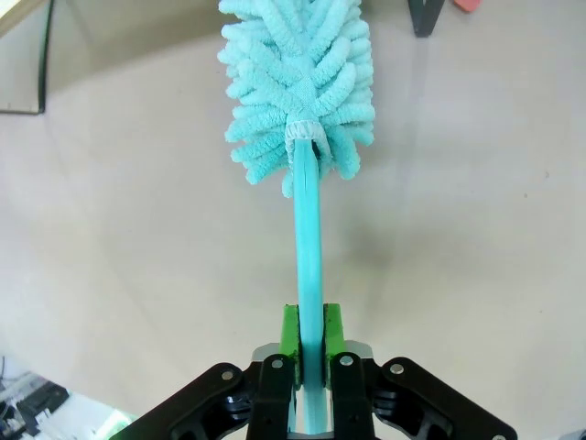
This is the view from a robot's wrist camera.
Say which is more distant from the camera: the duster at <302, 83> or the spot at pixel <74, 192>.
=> the spot at pixel <74, 192>
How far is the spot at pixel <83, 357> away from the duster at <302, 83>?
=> 17.0 inches
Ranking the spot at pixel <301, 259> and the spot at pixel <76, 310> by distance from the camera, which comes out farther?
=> the spot at pixel <76, 310>
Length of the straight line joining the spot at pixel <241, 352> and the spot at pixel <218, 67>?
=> 9.8 inches
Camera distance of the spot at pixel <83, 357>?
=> 14.0 inches
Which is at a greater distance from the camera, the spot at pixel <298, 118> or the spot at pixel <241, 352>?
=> the spot at pixel <241, 352>
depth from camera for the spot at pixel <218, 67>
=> 9.4 inches
